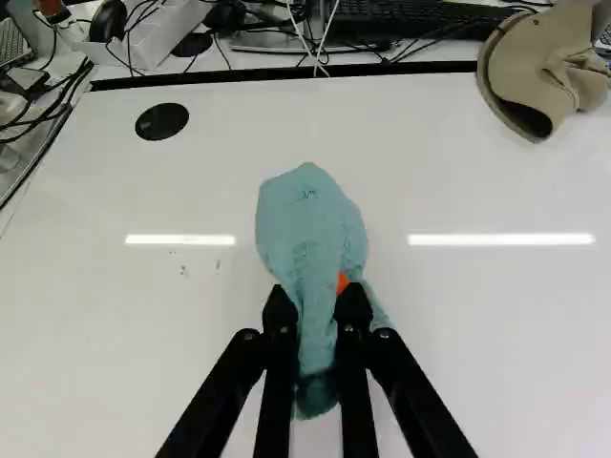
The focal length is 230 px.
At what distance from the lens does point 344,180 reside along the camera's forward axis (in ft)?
1.007

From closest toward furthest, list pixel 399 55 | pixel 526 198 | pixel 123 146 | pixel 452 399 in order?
pixel 452 399, pixel 526 198, pixel 123 146, pixel 399 55

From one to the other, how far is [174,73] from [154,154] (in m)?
0.182

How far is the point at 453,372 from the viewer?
21.0 cm

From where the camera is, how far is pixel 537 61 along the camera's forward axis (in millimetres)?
359

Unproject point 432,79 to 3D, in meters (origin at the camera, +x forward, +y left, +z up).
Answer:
(0.386, -0.204, 0.270)

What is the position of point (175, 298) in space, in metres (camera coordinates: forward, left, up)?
(0.247, 0.151, -0.067)

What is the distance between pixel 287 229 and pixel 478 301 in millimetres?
225

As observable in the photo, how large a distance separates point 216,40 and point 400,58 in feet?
1.173

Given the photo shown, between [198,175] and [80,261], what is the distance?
174 millimetres

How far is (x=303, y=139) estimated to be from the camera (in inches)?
13.37

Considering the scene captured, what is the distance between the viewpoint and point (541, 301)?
232 millimetres

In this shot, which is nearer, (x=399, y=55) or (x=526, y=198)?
(x=526, y=198)

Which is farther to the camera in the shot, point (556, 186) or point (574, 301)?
point (556, 186)

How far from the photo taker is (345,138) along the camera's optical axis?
33.8 cm

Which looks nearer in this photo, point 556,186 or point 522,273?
point 522,273

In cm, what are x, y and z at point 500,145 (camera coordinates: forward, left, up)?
(32.1, -26.7, 13.1)

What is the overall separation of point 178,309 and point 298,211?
0.638ft

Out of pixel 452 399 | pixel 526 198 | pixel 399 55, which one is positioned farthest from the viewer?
pixel 399 55

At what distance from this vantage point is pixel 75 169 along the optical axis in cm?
33.1

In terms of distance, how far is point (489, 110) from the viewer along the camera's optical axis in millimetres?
352

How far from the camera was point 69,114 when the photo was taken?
43.2 cm

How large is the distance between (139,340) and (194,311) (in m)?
0.058
